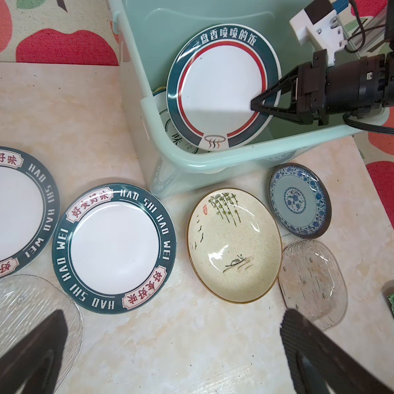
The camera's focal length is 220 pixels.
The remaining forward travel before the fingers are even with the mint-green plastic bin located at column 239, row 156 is 5.9 in.
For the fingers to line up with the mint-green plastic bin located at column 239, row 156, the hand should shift 2.6 in right.
